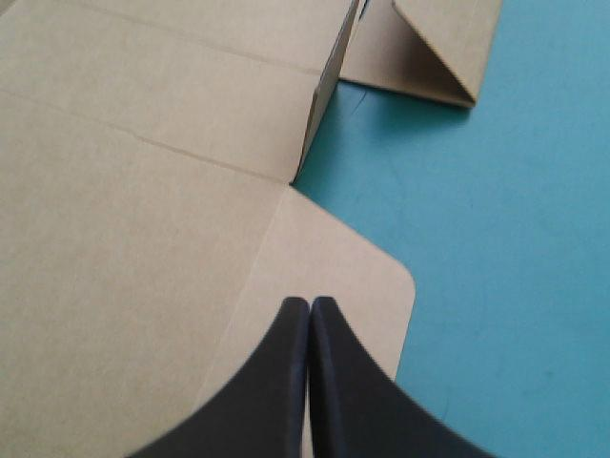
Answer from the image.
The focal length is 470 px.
the surface at (591, 36) depth (from camera) (centimeters):
35.6
depth at the surface at (171, 329) (centimeters):
27.0
3D dist the surface at (475, 398) to the surface at (535, 309) (centimeters):
6.2
